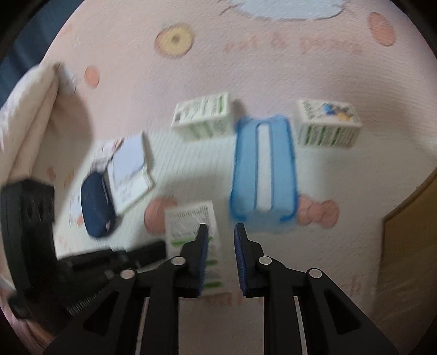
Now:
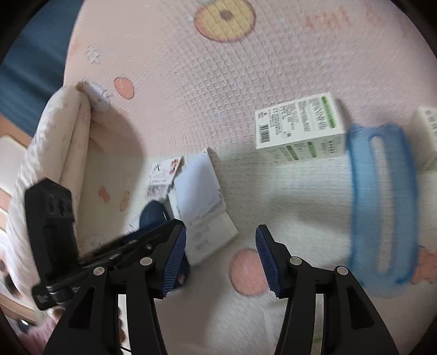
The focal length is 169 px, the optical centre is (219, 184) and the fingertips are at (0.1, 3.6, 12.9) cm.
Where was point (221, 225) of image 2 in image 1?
[141, 182]
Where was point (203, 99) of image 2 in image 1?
[146, 96]
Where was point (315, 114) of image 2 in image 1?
[212, 104]
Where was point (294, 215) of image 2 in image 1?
[192, 173]
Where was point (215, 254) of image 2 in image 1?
[134, 203]
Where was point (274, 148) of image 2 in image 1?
[182, 127]
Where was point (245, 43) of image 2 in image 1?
[182, 59]
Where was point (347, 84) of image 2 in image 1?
[246, 89]
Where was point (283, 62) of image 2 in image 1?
[203, 73]
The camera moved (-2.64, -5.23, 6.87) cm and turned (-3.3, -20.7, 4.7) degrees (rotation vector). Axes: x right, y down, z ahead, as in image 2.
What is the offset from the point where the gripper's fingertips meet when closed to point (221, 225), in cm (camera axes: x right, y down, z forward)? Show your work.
Same point in image 1: (141, 182)
Lens distortion: small
Corrected for the turn = (141, 182) rotated by (3.3, 20.7, -4.7) degrees = (207, 176)
Parallax in y = 176 - 225 = -49 px
Pixels from centre = 176 - 184 = -8 px
Depth = (focal length · move down - pixels from centre · move ahead) / parallax = (169 · (-5.23) - (-8) · 6.87) / (-49) = (-883.87 - (-54.96)) / (-49) = -828.91 / (-49) = 16.9 cm
Right of the camera ≈ 0.3 cm
Down from the camera ≈ 4.3 cm
From the fingertips = (right, down, depth) - fingertips = (0.3, 4.3, 16.9) - (0.1, 3.6, 12.9) = (0.2, 0.7, 4.0) cm
Between the fingers? no
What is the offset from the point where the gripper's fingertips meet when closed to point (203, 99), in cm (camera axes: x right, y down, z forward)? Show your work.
Same point in image 1: (146, 96)
Lens distortion: too large to triangulate
Estimated depth ≈ 21.3 cm
Right of the camera ≈ -2.2 cm
Down from the camera ≈ -11.7 cm
From the fingertips = (right, down, depth) - fingertips = (-2.2, -11.7, 21.3) - (0.1, 3.6, 12.9) = (-2.3, -15.3, 8.4) cm
Between the fingers? no
